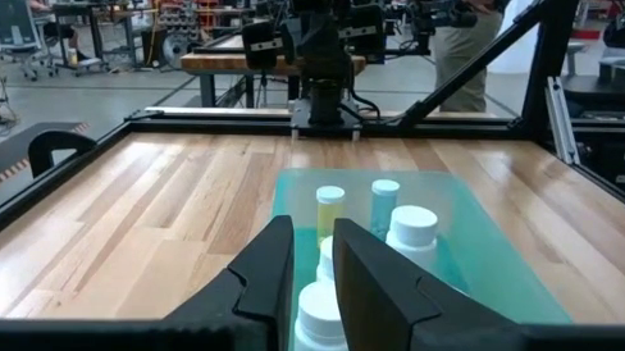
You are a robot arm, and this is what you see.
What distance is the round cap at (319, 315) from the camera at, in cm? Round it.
Around 24 cm.

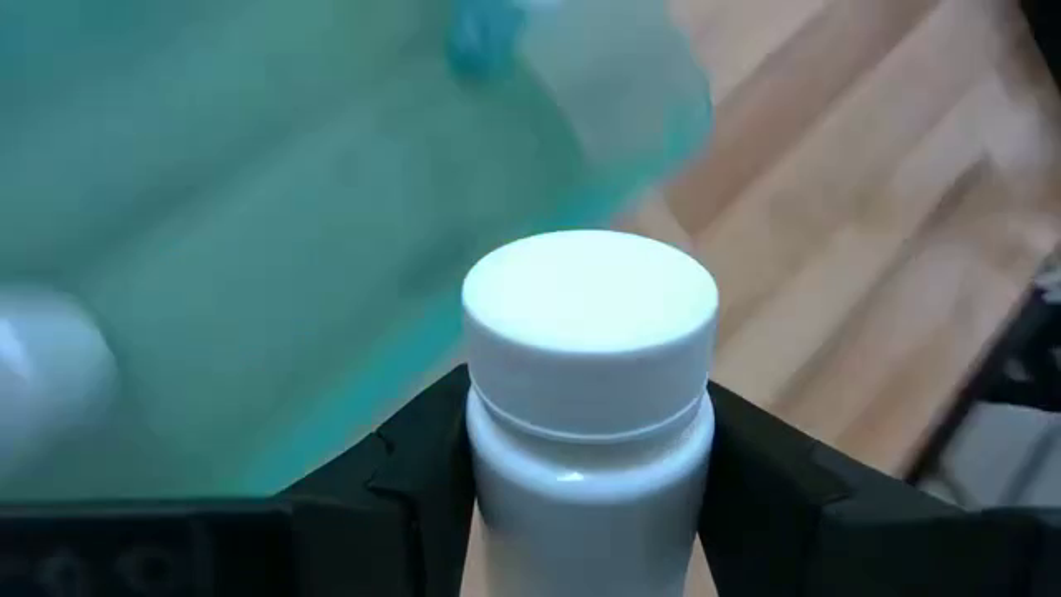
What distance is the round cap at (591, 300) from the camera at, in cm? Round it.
Around 7 cm.

